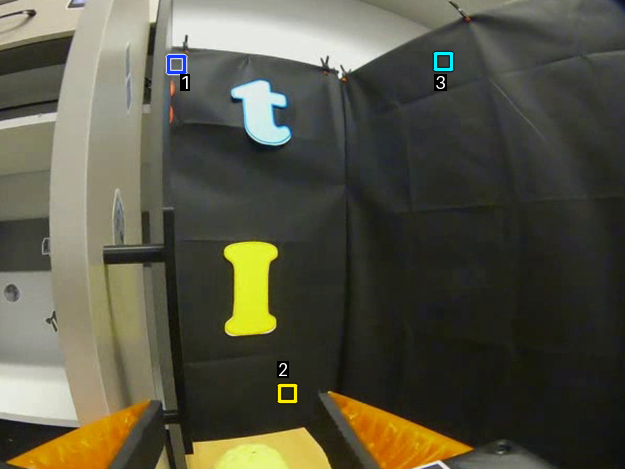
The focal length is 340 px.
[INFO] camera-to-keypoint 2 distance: 22.9 inches.
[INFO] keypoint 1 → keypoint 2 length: 29.0 inches.
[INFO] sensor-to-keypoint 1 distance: 19.7 inches.
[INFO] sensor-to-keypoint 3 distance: 18.2 inches.
